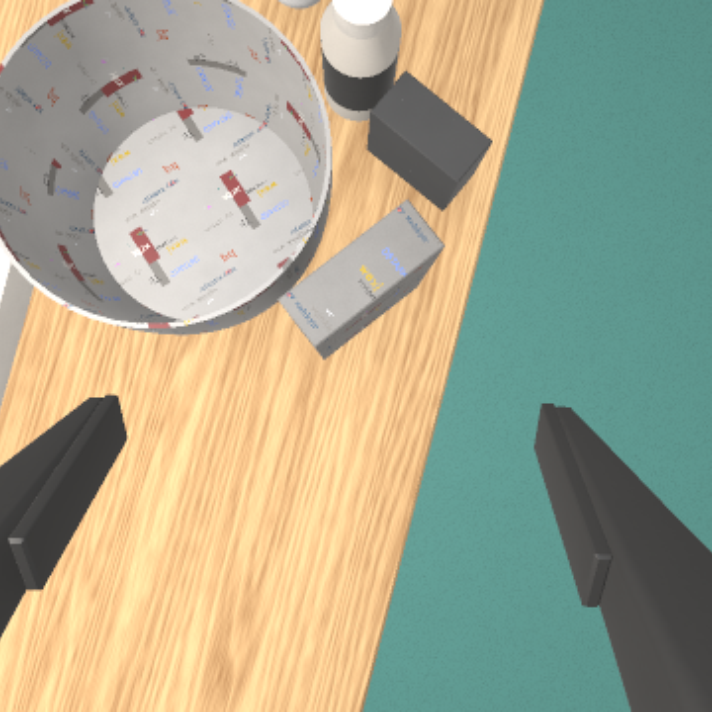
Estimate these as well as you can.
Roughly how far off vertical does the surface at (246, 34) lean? About 1°.
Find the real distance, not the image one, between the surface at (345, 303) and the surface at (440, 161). About 11.7 cm.
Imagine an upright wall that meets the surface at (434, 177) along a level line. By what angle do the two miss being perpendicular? About 89°.
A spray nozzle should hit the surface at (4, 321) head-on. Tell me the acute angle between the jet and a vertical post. About 89°.
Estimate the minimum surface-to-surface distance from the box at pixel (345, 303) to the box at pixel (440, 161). About 4.2 cm.
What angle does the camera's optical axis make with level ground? About 87°.
